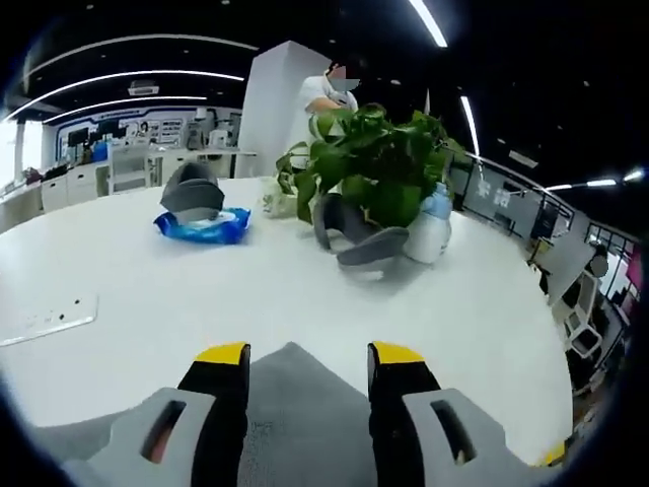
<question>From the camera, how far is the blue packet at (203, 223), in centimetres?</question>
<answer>The depth is 30.8 centimetres.</answer>
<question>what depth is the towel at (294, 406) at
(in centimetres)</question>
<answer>That's 12.6 centimetres.</answer>
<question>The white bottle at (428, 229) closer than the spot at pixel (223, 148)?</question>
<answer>yes</answer>
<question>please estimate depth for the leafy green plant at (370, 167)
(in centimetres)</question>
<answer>33.3 centimetres, roughly.</answer>
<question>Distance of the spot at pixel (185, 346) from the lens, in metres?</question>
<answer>Roughly 0.148 metres.</answer>
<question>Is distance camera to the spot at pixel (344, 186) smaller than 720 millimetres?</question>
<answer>yes</answer>
